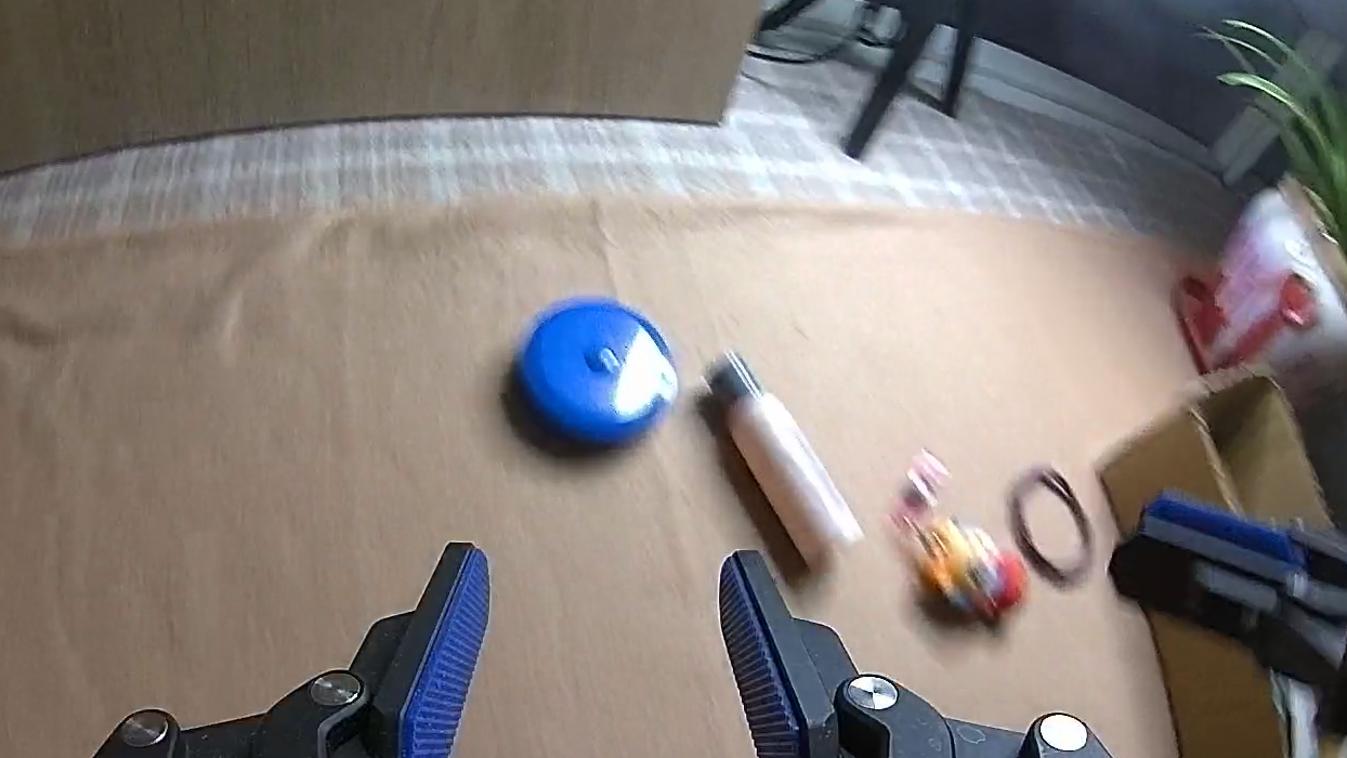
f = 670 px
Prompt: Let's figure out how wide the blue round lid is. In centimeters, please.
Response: roughly 5.0 cm

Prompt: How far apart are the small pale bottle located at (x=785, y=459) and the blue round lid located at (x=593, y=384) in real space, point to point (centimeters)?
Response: roughly 6.4 cm

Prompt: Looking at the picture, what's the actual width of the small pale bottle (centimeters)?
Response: roughly 2.1 cm

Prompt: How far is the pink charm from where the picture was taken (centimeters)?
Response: roughly 19.6 cm

